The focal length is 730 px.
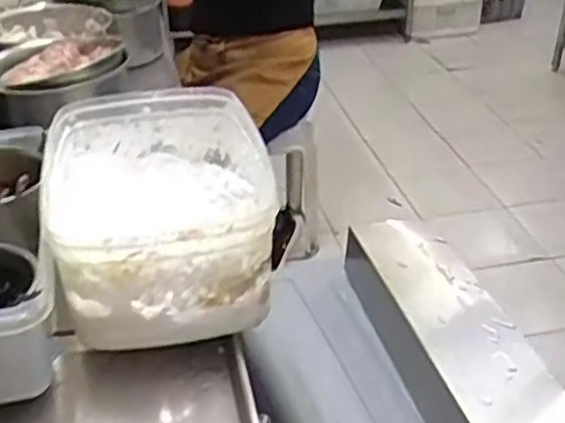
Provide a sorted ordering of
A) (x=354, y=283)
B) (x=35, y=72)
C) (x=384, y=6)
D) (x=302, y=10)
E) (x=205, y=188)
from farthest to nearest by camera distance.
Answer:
(x=384, y=6) > (x=302, y=10) > (x=354, y=283) > (x=35, y=72) > (x=205, y=188)

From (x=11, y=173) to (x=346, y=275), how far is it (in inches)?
20.26

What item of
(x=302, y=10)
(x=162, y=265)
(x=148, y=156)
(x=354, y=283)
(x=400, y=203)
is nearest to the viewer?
(x=162, y=265)

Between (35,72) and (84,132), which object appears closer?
(84,132)

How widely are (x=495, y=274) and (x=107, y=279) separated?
1697 millimetres

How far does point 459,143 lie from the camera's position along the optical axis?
2.35m

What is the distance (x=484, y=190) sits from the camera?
7.557 feet

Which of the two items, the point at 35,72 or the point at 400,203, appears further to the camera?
the point at 400,203

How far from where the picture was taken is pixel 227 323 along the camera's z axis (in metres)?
0.66

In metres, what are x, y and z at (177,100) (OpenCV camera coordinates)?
(-0.118, -0.124, 0.814)

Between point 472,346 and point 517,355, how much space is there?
5.1cm

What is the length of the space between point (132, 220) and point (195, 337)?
0.613 feet

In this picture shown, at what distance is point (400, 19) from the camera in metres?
2.86

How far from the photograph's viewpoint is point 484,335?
0.89 metres

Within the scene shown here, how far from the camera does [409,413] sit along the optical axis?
0.87 m

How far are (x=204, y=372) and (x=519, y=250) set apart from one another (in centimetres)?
169.2

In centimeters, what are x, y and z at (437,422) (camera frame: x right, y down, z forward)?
(17.7, 24.0, 83.0)

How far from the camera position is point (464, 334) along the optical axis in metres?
0.89

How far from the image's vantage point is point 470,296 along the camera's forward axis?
945mm

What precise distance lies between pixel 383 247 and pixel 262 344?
219 millimetres

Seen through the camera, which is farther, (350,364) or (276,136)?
(276,136)

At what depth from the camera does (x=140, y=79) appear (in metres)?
1.26

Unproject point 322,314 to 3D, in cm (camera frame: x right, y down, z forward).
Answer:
(5.7, 14.5, 102.9)
